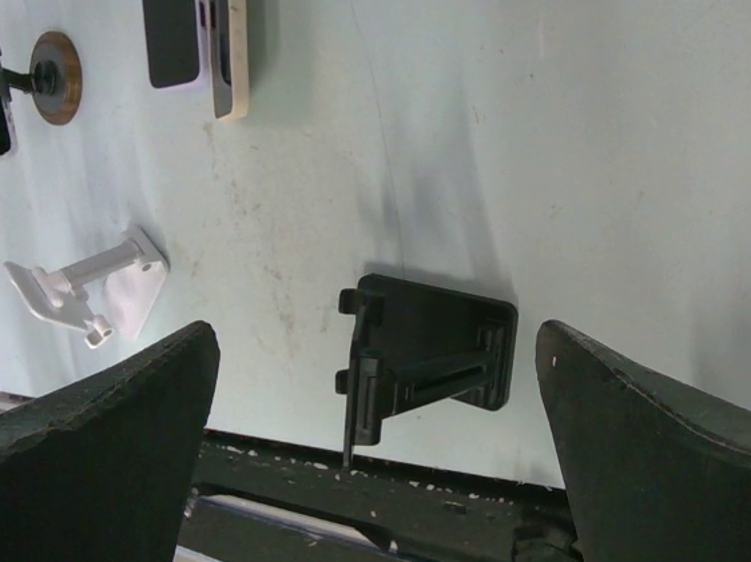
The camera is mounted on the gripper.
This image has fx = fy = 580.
Toward which side of the frame must the black stand at (432,335) be moved to get to the white phone stand at (128,264)? Say left or right.

left

Would advancing the gripper 200 millimetres along its pointing direction carry the fingertips beyond the point level with the black stand at (432,335)?

yes

